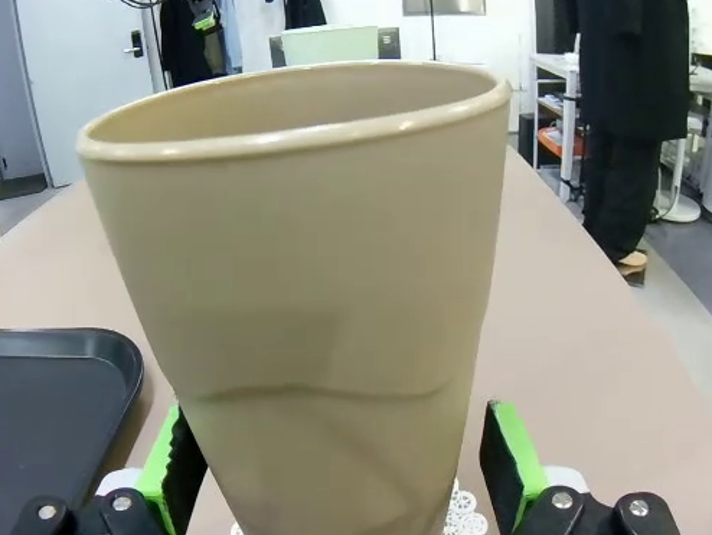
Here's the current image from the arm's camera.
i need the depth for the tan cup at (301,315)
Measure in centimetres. It's about 7.2 cm away.
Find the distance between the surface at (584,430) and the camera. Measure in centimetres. I'd say 21.1 cm.
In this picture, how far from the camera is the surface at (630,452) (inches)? 7.7 in from the camera.
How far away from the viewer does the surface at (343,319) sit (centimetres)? Around 7.3 cm.
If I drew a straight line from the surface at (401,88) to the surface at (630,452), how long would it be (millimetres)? The distance is about 180 mm.
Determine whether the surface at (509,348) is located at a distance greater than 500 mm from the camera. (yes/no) no
